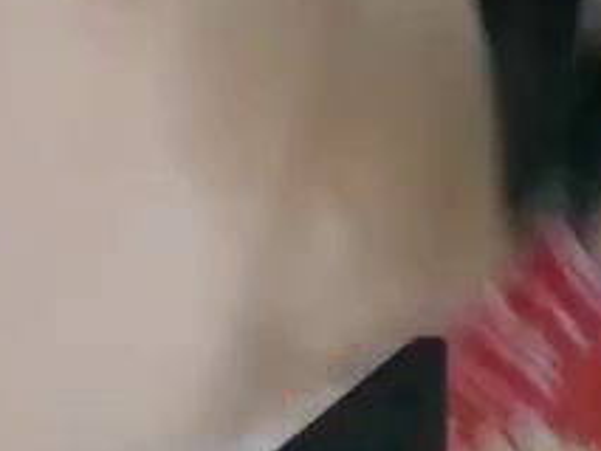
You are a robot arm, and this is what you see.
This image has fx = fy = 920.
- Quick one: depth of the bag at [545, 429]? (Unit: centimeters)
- 16 centimeters.
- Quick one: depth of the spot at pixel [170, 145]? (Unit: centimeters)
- 19 centimeters.
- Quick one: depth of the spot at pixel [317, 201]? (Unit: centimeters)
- 19 centimeters.
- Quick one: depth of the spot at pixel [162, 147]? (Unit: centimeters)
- 19 centimeters.
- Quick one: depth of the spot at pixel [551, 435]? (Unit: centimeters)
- 16 centimeters.
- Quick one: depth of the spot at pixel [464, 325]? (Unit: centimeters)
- 17 centimeters.
